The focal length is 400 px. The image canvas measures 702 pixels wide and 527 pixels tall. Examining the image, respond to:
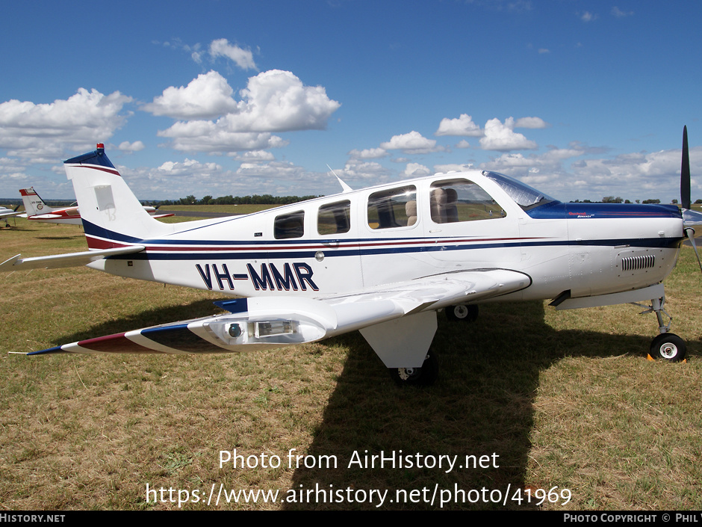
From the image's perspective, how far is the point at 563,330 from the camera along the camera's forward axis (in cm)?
652

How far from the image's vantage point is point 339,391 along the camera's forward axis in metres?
4.71

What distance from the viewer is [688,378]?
4468 mm

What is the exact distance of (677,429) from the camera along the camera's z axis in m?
3.63

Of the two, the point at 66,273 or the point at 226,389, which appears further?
the point at 66,273

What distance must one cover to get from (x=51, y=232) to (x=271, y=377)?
2801 centimetres

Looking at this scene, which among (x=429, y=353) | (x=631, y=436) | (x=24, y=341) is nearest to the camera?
(x=631, y=436)

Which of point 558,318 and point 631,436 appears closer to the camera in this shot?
point 631,436

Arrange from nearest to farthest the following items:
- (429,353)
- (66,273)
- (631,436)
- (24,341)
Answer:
(631,436) < (429,353) < (24,341) < (66,273)

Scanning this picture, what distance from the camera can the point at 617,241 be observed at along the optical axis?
474 centimetres

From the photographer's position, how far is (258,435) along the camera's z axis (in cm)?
392

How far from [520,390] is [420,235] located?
7.06 ft

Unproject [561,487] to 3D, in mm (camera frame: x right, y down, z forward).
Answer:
(1628, 1728, 3079)

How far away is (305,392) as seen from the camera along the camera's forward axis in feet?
15.5

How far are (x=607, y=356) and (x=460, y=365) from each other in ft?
6.50

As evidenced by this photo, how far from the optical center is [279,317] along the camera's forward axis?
255 cm

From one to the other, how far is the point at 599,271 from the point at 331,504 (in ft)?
13.2

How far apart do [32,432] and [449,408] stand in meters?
4.20

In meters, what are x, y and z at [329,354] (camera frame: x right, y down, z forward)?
(-0.31, 1.33, 5.87)

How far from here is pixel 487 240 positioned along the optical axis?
493cm

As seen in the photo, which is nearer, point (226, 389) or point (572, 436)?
point (572, 436)

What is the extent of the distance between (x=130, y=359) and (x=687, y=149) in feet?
27.2

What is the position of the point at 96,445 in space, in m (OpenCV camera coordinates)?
(-2.39, 1.71, 3.83)
